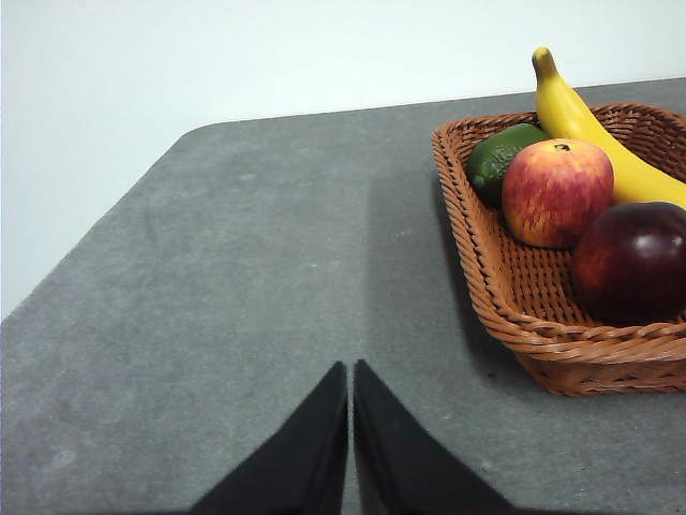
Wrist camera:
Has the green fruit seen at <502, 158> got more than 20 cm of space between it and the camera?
yes
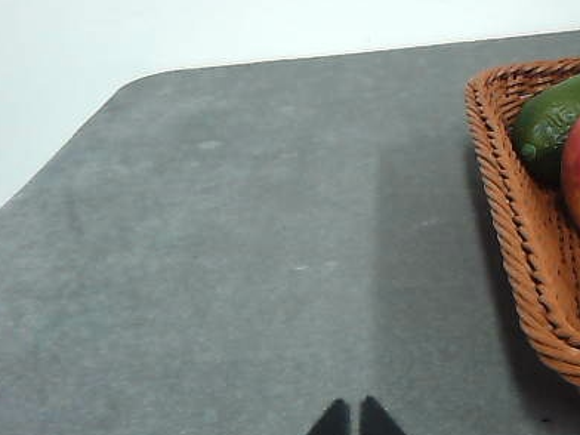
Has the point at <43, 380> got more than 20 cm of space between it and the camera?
yes
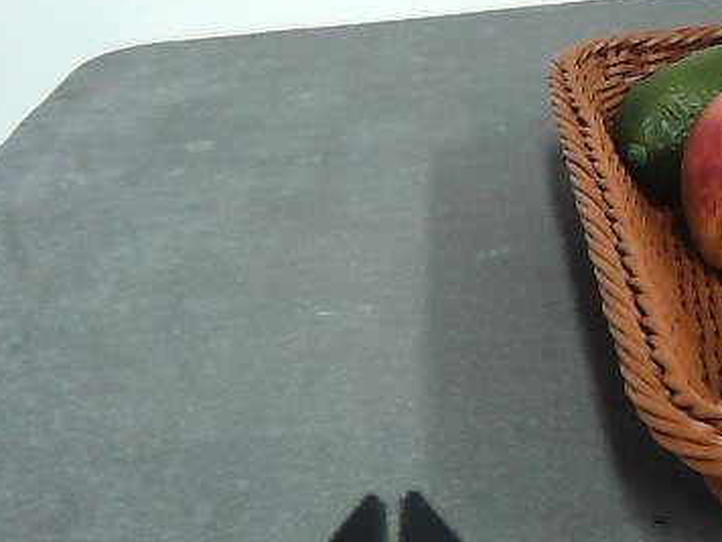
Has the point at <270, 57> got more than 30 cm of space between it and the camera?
yes
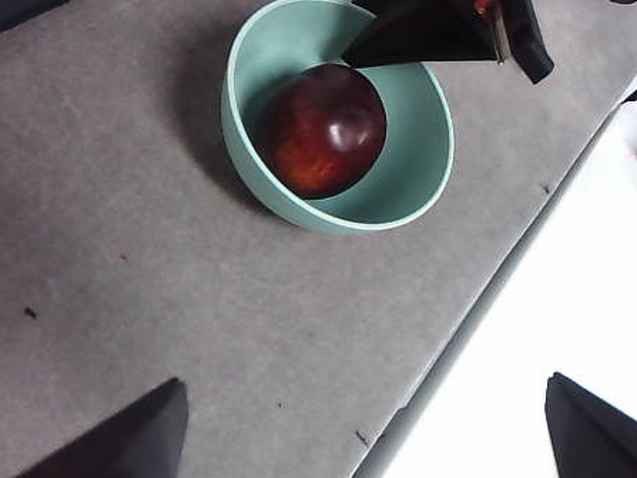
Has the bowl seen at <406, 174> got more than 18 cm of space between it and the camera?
yes
